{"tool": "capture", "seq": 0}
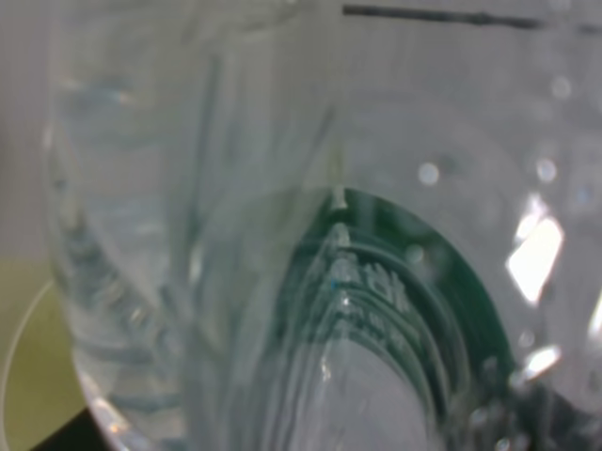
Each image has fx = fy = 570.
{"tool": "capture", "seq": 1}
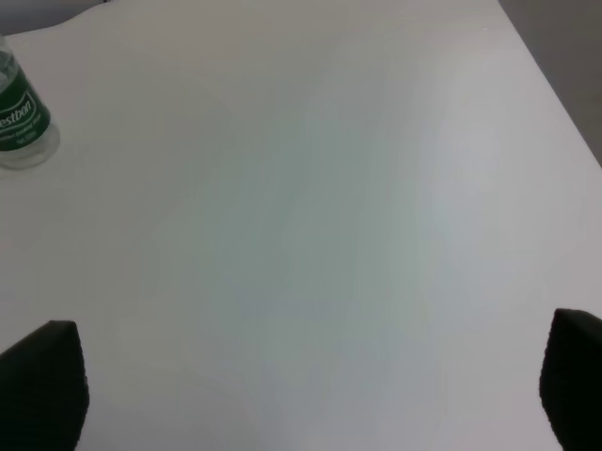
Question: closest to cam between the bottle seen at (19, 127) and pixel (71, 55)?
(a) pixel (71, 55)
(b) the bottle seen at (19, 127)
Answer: (b)

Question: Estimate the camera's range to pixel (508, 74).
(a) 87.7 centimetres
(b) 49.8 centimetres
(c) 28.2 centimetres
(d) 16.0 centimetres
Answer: (b)

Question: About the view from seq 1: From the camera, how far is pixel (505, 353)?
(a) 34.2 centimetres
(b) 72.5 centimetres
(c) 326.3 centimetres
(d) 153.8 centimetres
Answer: (a)

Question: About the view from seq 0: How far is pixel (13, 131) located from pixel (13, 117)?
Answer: 0.8 centimetres

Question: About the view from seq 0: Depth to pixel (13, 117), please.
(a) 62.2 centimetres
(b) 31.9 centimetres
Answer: (b)

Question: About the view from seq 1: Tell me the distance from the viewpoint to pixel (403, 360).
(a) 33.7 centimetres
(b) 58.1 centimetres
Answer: (a)

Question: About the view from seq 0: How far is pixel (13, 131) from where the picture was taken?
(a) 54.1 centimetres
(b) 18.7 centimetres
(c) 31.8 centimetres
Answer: (c)

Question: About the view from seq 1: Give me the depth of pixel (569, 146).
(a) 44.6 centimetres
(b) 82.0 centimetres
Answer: (a)

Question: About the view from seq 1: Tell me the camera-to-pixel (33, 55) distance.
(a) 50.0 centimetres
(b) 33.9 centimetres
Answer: (a)

